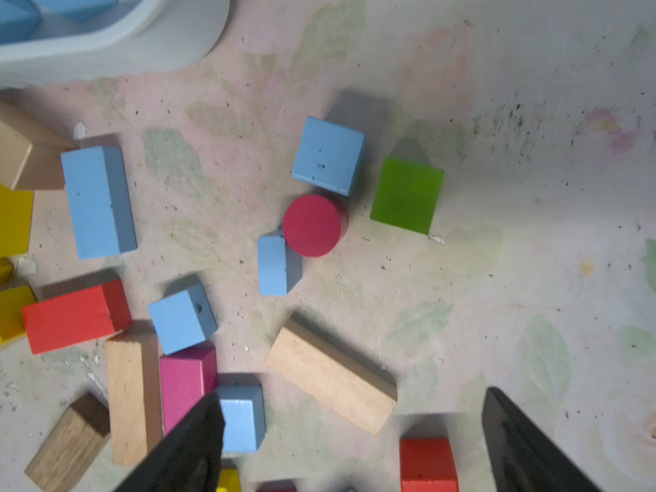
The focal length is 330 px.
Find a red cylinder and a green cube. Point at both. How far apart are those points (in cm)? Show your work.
Red cylinder: at (312, 225), depth ~ 16.6 cm
Green cube: at (406, 195), depth ~ 16.0 cm
Gap across the image ~ 4.8 cm
Depth gap = 16.6 - 16.0 = 0.6 cm
Distance = sqrt(gap across the image**2 + depth gap**2) = sqrt(4.8**2 + 0.6**2) = 4.8 cm
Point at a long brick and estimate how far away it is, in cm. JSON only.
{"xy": [98, 202], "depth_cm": 19.6}
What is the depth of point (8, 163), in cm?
18.6
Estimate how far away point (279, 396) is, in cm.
20.7
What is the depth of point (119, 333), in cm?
21.2
